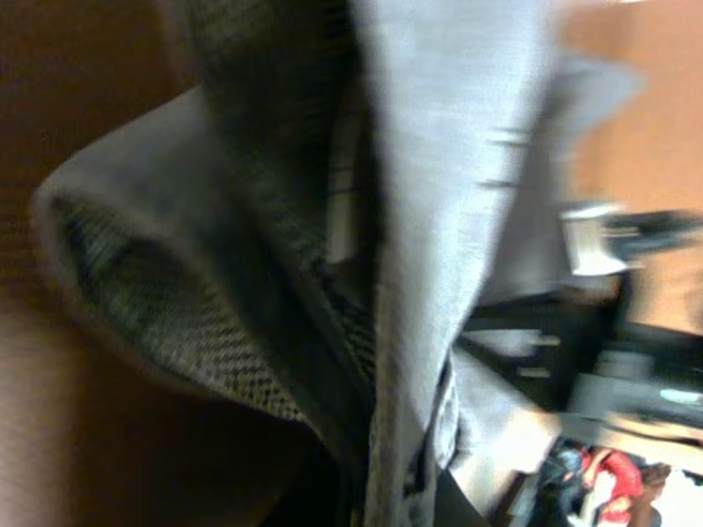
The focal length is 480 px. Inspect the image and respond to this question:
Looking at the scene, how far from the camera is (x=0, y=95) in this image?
10.3 cm

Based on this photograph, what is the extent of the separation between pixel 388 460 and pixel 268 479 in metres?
0.137

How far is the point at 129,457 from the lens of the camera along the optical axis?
0.142 meters

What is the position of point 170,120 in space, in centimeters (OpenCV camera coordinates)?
(-4.4, -3.5, 11.7)

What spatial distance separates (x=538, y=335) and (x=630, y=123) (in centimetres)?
73.0

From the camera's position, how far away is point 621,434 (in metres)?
0.279

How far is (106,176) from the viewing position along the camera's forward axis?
0.106 metres

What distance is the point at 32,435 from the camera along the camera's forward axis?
0.392ft

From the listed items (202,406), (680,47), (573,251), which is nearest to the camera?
(202,406)

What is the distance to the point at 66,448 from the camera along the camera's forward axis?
0.127 meters

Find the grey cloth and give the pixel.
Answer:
[441,174]

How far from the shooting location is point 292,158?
0.118 m

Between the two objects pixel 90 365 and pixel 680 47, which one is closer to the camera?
pixel 90 365

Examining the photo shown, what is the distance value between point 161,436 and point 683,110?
0.940m

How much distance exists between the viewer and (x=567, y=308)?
273 millimetres

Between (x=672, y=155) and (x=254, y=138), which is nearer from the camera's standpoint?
(x=254, y=138)

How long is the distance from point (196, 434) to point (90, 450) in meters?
0.035

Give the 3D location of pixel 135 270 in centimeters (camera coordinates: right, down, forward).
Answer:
(-5.0, 0.2, 11.3)
